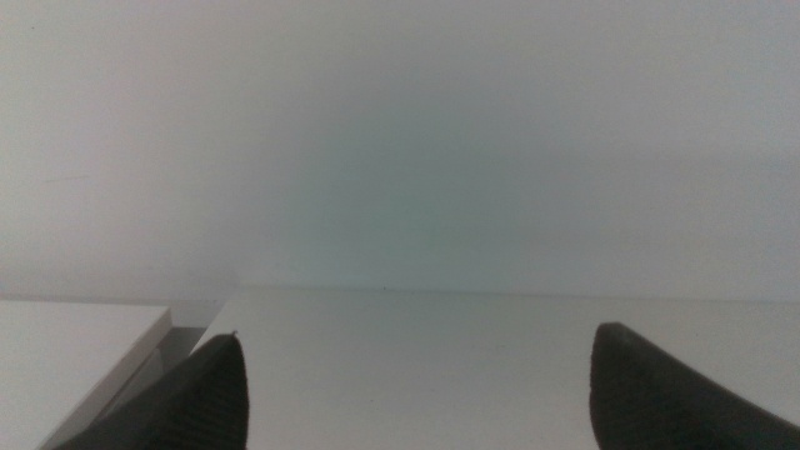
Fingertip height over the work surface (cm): 21.5
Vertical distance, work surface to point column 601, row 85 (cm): 24.1
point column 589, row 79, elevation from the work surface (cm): 24.7
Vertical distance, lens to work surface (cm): 27.9
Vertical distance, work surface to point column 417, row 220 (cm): 8.8
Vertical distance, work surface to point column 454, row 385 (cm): 0.0
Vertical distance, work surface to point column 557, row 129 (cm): 19.5
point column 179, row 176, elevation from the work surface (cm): 13.1
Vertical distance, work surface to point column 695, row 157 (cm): 16.9
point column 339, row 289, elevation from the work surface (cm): 0.0
